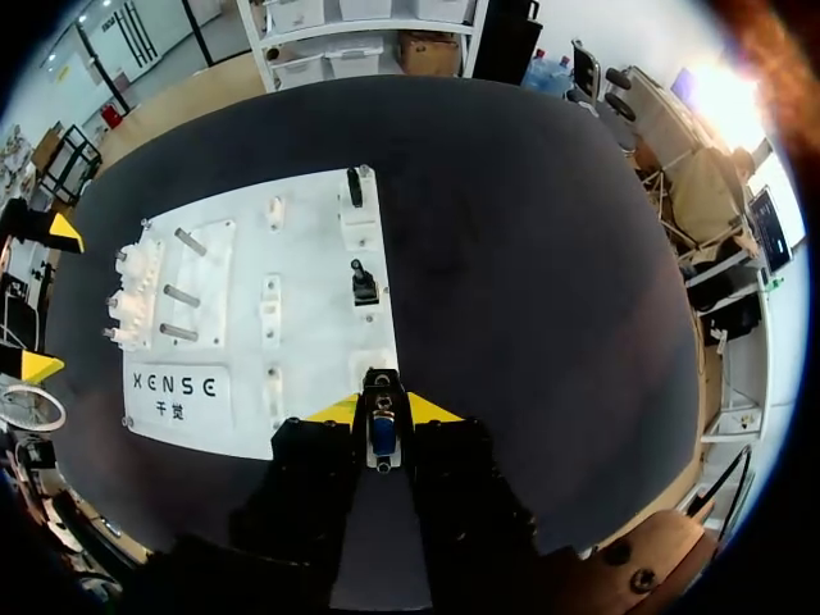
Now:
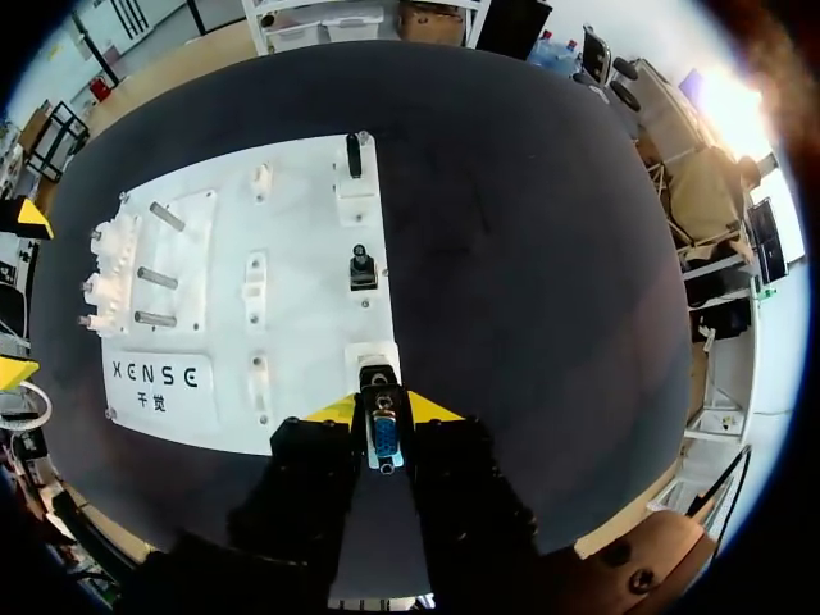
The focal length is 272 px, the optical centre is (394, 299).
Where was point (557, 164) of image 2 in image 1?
[546, 181]
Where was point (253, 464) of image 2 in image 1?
[264, 469]
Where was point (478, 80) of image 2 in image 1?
[468, 108]
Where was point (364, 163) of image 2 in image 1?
[365, 193]
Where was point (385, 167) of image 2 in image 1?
[384, 196]
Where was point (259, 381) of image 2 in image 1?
[273, 389]
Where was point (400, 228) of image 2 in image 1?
[399, 251]
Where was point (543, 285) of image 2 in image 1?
[537, 294]
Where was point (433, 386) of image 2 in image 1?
[433, 389]
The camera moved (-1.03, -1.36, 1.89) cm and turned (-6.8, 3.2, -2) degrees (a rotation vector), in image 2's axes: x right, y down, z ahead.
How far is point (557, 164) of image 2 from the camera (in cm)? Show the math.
Match in image 1: (546, 181)
Lens distortion: too large to triangulate
Depth by eye ≈ 22.5 cm
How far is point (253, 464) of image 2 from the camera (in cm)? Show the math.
Match in image 1: (264, 469)
Lens distortion: too large to triangulate
Depth by eye ≈ 15.4 cm
